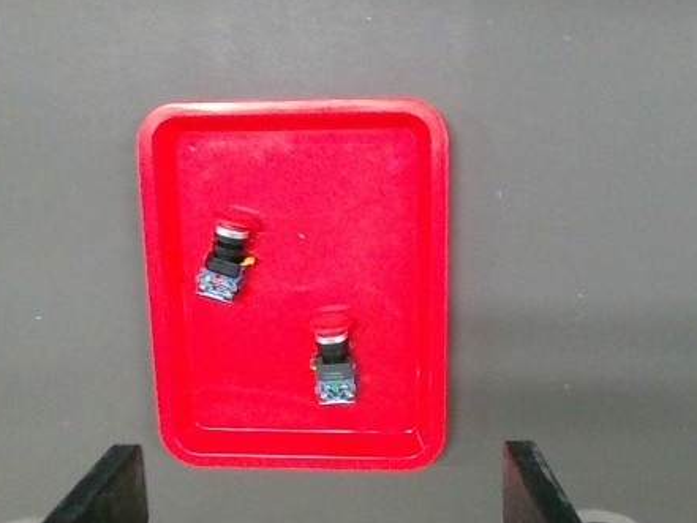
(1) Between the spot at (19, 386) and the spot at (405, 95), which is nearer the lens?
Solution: The spot at (405, 95).
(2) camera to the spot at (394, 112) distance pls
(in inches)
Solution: 20.2in.
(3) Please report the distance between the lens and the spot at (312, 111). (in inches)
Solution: 20.6in.
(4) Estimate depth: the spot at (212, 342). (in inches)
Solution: 23.0in.
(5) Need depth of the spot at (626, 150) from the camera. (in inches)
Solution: 20.4in.
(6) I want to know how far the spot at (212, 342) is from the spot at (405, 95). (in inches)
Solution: 11.4in.
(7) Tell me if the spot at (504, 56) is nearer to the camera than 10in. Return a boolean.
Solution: False
